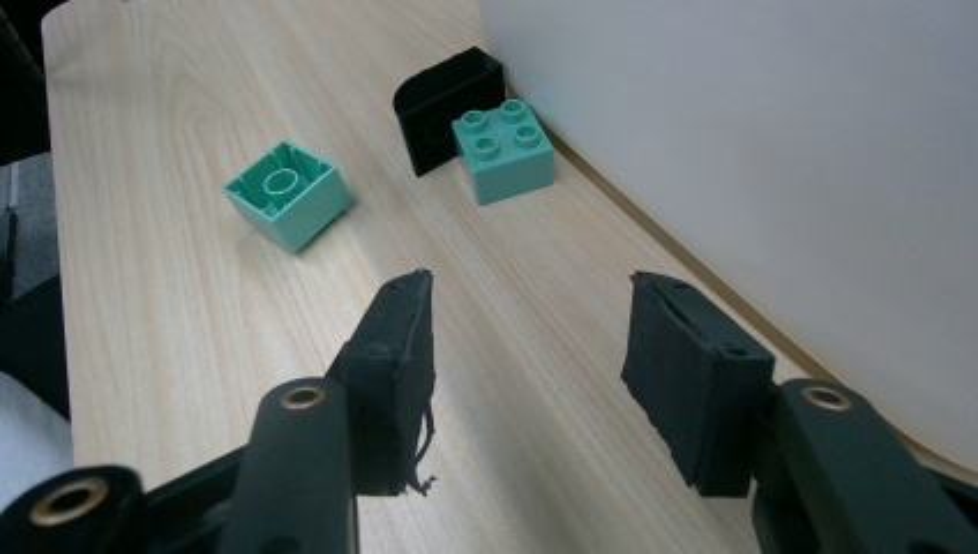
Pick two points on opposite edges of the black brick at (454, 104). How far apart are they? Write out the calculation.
Actual span ≈ 4.5 cm
Edge pixels: (405, 133), (503, 77)
Span in pixels = √((503 − 405)² + (133 − 77)²) = 113 px
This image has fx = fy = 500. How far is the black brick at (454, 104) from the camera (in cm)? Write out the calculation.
Distance from the camera = focal length × actual span / span in pixels = 500 × 4.5 / 113 = 19.9 cm
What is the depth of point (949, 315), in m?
0.10
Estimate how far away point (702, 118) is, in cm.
12.8
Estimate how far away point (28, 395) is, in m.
0.21
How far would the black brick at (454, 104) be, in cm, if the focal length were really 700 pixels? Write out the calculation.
Distance from the camera = focal length × actual span / span in pixels = 700 × 4.5 / 113 = 27.9 cm
